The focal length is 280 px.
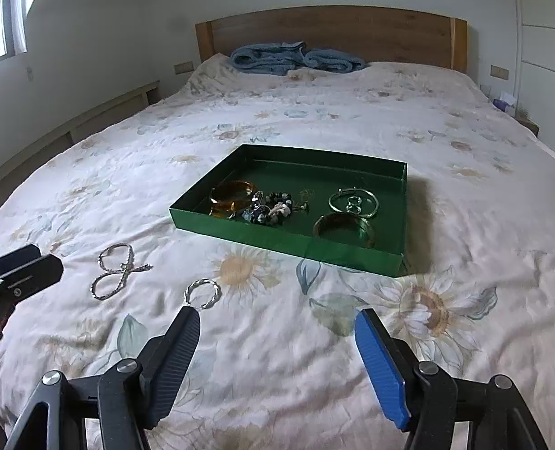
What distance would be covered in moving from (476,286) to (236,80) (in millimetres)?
1497

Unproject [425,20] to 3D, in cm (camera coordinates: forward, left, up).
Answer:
(123.3, -93.9, 133.4)

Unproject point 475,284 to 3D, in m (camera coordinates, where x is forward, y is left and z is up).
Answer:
(0.239, -0.212, -0.062)

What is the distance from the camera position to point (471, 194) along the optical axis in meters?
0.372

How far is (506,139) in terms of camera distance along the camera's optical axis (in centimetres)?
59.5

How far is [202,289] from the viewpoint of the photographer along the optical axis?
0.285m

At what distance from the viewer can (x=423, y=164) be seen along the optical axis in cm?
46.0

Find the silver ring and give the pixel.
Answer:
[203, 293]

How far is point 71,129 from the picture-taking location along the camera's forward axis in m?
1.235

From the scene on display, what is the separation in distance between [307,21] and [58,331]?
1.934 m

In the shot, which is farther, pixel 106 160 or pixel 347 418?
pixel 106 160

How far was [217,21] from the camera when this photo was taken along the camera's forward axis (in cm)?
155.1

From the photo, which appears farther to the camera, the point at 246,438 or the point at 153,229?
the point at 153,229

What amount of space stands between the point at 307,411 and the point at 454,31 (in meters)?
2.078

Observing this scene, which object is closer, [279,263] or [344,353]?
[344,353]

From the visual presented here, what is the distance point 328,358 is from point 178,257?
215mm

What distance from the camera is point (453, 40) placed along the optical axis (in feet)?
4.085

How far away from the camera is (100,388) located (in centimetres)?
5.8
